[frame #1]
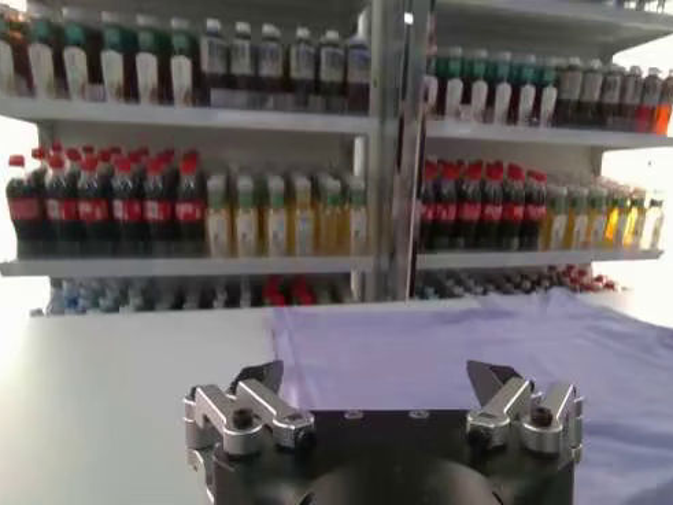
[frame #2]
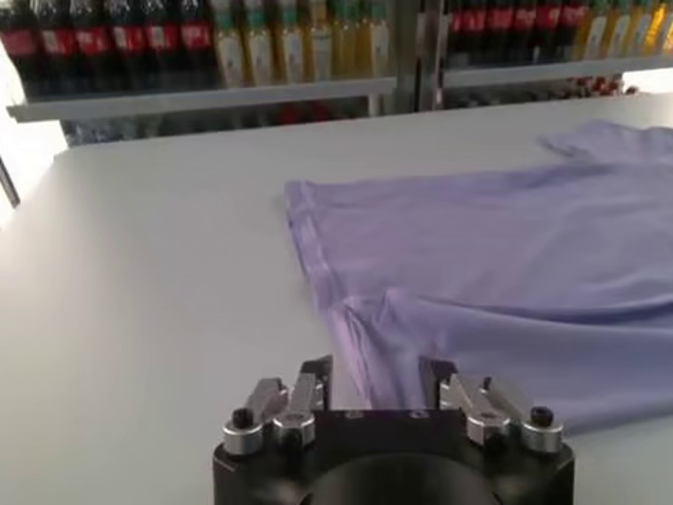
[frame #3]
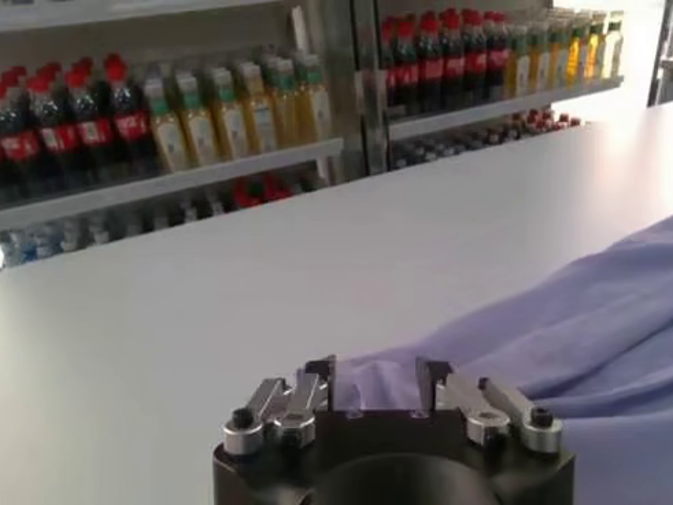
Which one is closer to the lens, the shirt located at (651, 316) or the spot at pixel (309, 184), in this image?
the shirt located at (651, 316)

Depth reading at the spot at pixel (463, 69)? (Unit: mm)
approximately 1209 mm

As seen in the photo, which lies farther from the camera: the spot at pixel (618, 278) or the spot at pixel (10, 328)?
the spot at pixel (10, 328)

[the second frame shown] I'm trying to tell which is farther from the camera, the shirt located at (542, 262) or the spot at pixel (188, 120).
the spot at pixel (188, 120)

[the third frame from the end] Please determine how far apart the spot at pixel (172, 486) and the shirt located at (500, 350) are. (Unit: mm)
approximately 324 mm

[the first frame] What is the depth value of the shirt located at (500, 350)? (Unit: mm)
approximately 454 mm

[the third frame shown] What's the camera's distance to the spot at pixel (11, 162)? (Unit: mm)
approximately 933 mm

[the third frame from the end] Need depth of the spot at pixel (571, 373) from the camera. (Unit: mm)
approximately 412 mm

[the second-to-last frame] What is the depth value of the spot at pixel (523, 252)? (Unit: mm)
approximately 364 mm

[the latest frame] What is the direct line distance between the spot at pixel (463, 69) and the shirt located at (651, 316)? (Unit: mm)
approximately 1059 mm

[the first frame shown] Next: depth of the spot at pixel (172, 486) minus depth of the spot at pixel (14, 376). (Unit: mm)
approximately -94 mm

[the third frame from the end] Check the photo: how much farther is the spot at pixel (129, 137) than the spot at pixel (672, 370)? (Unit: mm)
approximately 446 mm

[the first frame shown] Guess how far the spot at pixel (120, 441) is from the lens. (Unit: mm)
approximately 314 mm

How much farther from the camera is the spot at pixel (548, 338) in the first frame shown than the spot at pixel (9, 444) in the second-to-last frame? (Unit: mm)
238 mm

